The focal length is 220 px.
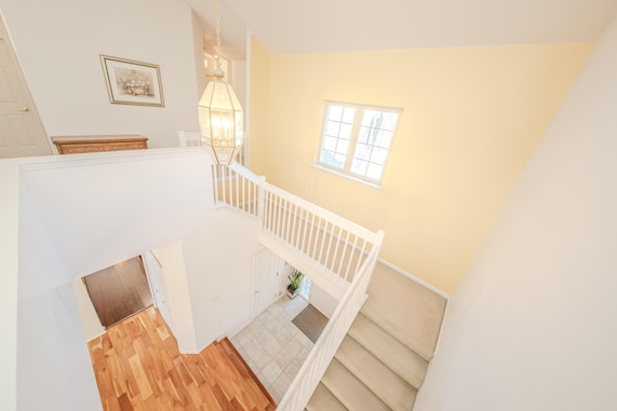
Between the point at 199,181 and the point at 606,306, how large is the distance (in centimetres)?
306

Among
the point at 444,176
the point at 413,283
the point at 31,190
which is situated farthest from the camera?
the point at 413,283

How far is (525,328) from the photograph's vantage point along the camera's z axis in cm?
80

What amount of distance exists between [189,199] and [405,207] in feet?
8.73

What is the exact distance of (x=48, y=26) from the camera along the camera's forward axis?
2.75m

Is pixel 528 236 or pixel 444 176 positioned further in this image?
pixel 444 176

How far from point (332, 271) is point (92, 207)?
8.19 feet

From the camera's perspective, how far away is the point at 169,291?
3.43m

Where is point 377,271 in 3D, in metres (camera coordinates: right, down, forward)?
(0.89, 0.86, 2.95)

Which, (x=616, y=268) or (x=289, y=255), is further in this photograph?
(x=289, y=255)

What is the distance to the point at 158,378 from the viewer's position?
126 inches

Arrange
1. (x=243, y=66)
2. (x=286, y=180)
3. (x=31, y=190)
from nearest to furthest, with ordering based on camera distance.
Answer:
(x=31, y=190), (x=286, y=180), (x=243, y=66)

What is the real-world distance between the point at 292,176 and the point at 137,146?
244cm

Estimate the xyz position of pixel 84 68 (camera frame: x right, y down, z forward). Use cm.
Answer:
(-312, -191, 306)

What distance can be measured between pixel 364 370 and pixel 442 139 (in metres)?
2.35

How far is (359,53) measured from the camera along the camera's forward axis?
8.89ft

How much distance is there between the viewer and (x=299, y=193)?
3.81 meters

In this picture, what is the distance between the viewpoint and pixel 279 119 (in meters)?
3.78

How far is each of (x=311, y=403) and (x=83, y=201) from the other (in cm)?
270

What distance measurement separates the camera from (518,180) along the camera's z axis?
195 cm

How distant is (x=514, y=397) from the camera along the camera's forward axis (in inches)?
27.8

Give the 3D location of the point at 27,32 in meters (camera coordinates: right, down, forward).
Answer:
(-3.43, -2.11, 2.67)

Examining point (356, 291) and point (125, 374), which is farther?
point (125, 374)
